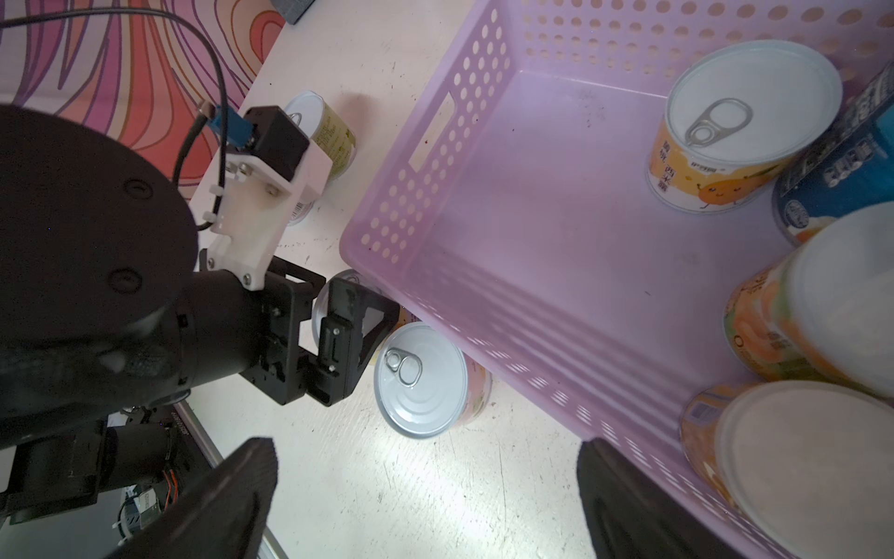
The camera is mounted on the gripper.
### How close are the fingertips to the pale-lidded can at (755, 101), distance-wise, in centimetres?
25.4 centimetres

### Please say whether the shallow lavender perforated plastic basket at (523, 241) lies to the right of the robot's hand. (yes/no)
yes

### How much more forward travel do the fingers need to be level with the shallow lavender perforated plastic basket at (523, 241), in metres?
0.205 metres

